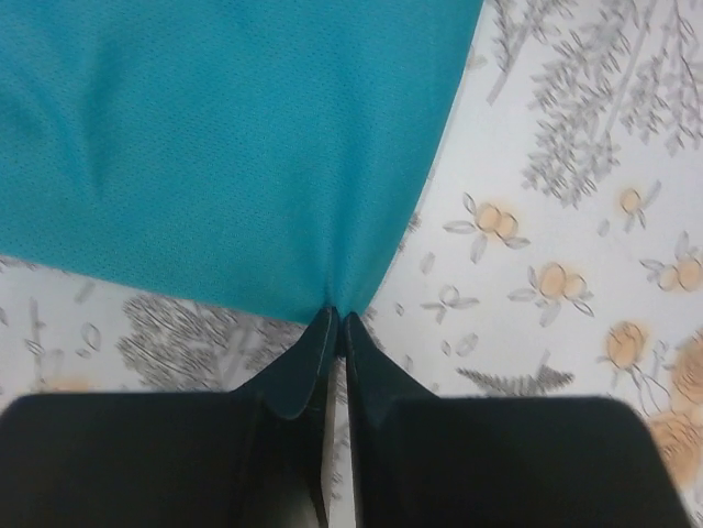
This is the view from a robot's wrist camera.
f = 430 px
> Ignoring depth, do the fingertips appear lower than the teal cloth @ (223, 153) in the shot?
Yes.
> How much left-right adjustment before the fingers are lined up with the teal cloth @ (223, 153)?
Probably 3.7 centimeters to the left.
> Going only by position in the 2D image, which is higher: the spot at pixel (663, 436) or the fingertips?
In the 2D image, the fingertips appear higher than the spot at pixel (663, 436).
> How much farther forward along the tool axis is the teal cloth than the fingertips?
Roughly 3.4 centimeters.
